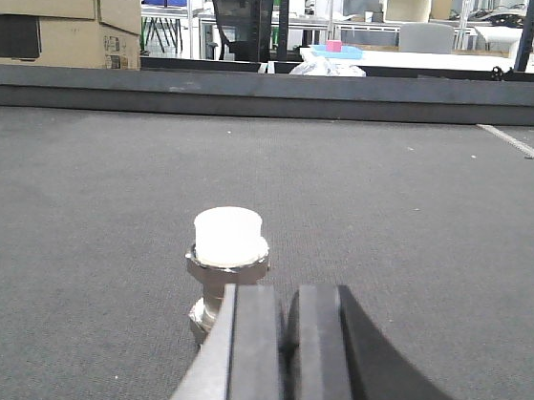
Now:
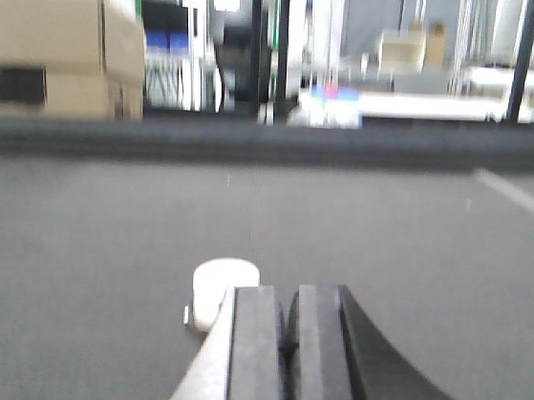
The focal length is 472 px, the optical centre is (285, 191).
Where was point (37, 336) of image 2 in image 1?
[39, 279]
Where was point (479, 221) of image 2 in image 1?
[483, 171]
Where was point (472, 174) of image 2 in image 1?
[477, 125]
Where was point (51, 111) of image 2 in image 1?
[45, 62]
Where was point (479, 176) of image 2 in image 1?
[484, 127]
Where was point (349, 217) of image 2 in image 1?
[351, 167]
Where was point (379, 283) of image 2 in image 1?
[382, 229]
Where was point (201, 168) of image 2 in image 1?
[201, 120]
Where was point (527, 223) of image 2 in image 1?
[533, 173]
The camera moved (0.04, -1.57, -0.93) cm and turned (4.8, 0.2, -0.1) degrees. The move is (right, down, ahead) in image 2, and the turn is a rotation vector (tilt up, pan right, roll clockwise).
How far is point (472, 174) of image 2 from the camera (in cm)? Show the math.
Match in image 1: (477, 125)
Lens distortion: small
With the camera's turn undone = (477, 125) rotated by (-4.8, -0.2, 0.1) degrees = (474, 165)
Disparity in y = 165 - 174 = -9 px, too small to triangulate
Estimated depth: about 95.4 cm
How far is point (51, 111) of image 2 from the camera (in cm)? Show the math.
Match in image 1: (45, 62)
Lens distortion: small
With the camera's turn undone = (45, 62) rotated by (-4.8, -0.2, 0.1) degrees = (48, 103)
Disparity in y = 103 - 111 = -8 px, too small to triangulate
Estimated depth: about 94.7 cm
